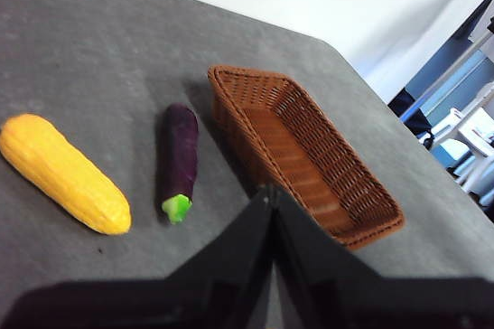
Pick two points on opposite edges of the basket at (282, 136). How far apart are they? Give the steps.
True span ≈ 29.4 cm
Edge pixels: (221, 65), (367, 243)
Apparent span = √((367 − 221)² + (243 − 65)²) = 230 px
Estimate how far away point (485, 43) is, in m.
1.272
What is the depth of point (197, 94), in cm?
58.7
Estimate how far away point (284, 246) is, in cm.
9.8
